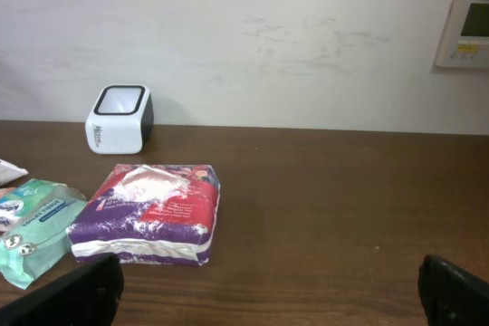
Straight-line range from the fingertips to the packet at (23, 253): 29 centimetres.
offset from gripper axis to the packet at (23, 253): Left: 22 centimetres and down: 12 centimetres.
